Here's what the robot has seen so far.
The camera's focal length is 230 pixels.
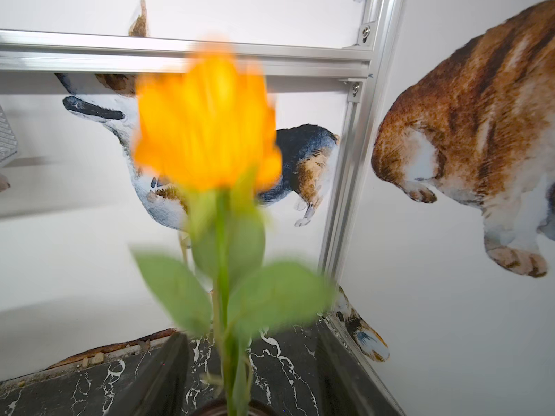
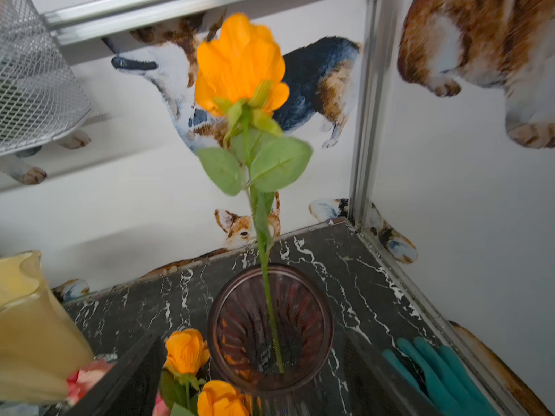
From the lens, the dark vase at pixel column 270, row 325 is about 22.7 cm away.
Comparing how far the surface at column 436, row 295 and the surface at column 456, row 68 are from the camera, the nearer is the surface at column 456, row 68.
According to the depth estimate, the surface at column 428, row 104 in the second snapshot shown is 34.5 cm from the camera.
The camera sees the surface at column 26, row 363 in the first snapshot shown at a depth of 33.9 cm.
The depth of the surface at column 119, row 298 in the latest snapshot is 45.9 cm.
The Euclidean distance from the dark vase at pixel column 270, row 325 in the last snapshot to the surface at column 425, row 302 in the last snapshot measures 34.8 cm.
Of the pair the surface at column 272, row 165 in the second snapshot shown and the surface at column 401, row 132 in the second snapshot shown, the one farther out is the surface at column 401, row 132 in the second snapshot shown.
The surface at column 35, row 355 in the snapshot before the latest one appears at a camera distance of 34.0 cm.
